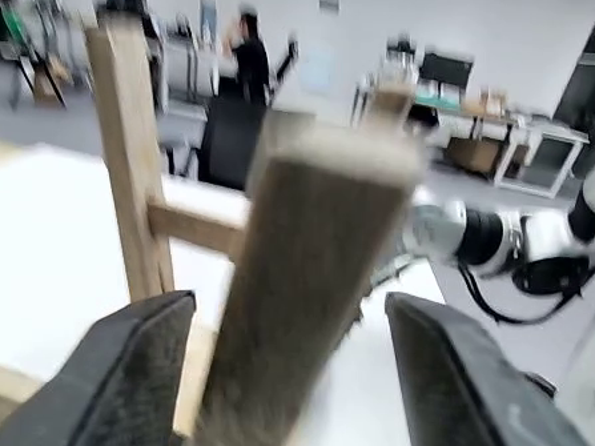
Question: Of the spot at (x=284, y=418) and the spot at (x=272, y=163), which is a longer way from the camera?
Answer: spot at (x=284, y=418)

Question: What's the depth to the spot at (x=273, y=280), in millimeters? Digits only.
Answer: 73

Question: Please report the distance between the lens and the spot at (x=333, y=400). (Unit: millimeters) Digits only.
Answer: 334

Question: How far away from the viewer does the spot at (x=502, y=380) sit, in millimeters? Digits only.
Answer: 60

Question: Give the depth of the spot at (x=501, y=221) relative to the camera. (Unit: millimeters) Digits only.
Answer: 400

Question: Calculate the distance from the spot at (x=501, y=221) to the spot at (x=272, y=163). (Unit: millimeters) Digits only.
Answer: 390

